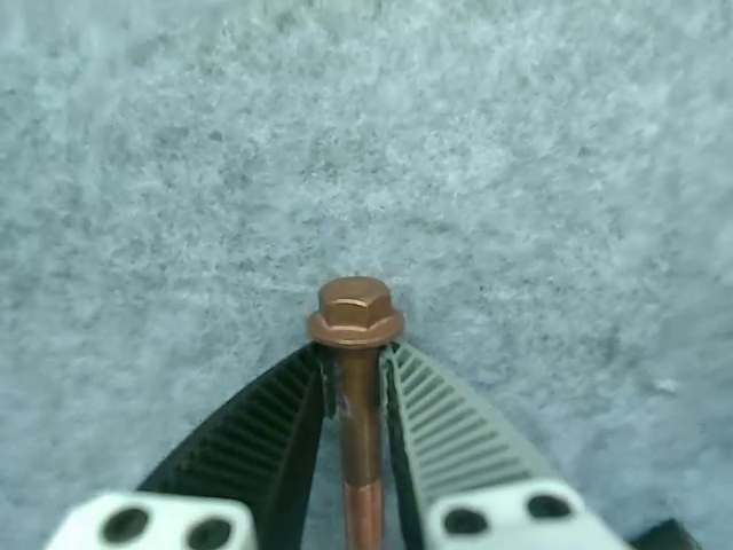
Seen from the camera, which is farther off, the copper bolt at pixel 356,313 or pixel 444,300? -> Pixel 444,300
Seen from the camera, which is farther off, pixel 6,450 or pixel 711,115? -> Pixel 6,450
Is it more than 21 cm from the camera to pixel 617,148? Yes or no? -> No
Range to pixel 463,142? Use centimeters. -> 12.0 cm
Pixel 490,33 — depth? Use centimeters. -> 11.4 cm
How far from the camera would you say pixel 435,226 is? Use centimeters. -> 12.5 cm
